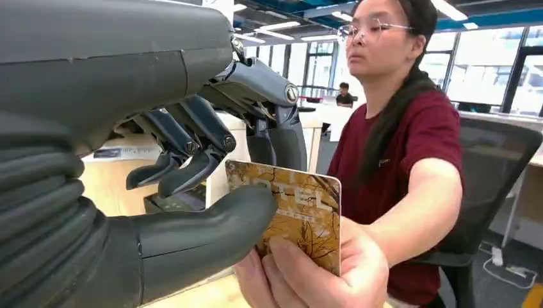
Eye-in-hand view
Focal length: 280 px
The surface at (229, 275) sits 41.7 centimeters from the camera.
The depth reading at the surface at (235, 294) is 38.4 centimeters.
